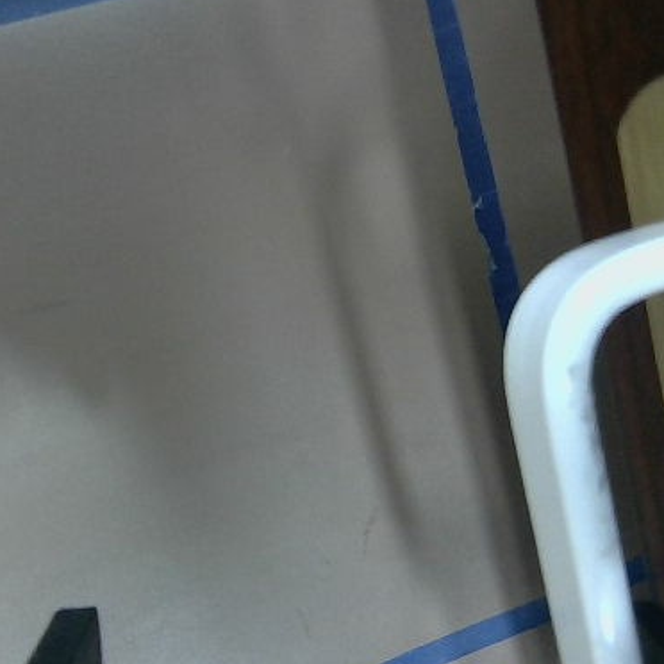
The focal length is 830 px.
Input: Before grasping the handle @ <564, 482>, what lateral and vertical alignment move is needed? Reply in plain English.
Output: It needs 3.8 cm to the right and 3.0 cm up.
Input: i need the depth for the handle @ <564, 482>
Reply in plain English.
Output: Close to 14.8 cm.
